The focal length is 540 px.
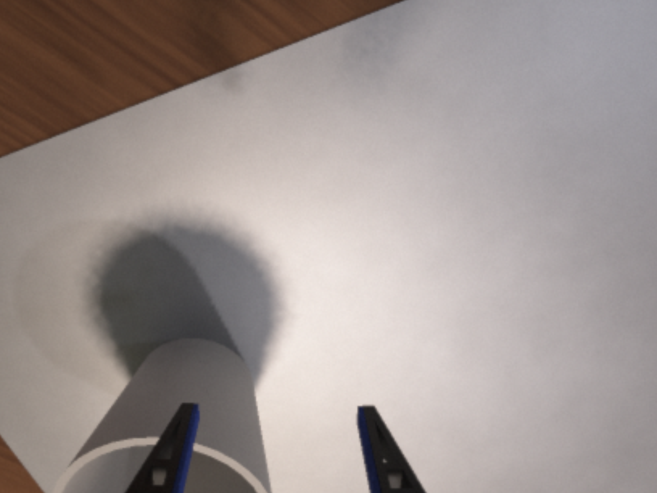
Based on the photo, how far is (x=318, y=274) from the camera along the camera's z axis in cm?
22.8

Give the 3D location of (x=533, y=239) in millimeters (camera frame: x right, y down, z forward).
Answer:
(84, -2, 230)

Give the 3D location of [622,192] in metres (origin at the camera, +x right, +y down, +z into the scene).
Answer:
(0.115, -0.021, 0.224)

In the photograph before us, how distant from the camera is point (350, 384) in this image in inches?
9.93

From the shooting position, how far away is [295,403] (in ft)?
0.835

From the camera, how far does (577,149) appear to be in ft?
0.708

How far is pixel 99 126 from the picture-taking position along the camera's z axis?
19.7 cm

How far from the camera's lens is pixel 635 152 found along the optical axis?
0.716 feet

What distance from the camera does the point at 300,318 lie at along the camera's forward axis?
236 millimetres

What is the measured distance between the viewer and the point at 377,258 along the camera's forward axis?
0.228m

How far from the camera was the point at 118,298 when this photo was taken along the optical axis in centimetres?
22.6
